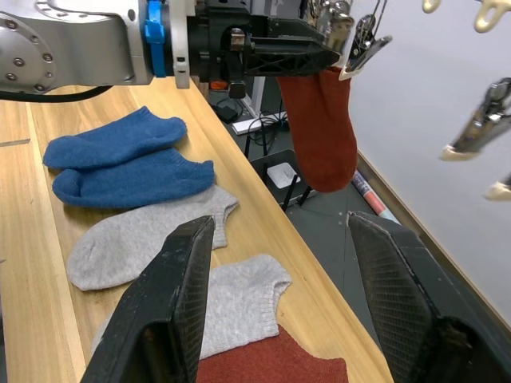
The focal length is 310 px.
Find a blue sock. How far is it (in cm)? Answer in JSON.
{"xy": [140, 133], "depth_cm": 43.6}
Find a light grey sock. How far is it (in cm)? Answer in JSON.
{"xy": [245, 289], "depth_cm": 30.6}
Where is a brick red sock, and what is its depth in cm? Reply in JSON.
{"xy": [316, 99], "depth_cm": 29.2}
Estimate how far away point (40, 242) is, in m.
0.33
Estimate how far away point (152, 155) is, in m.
0.41
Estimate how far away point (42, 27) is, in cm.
18.8
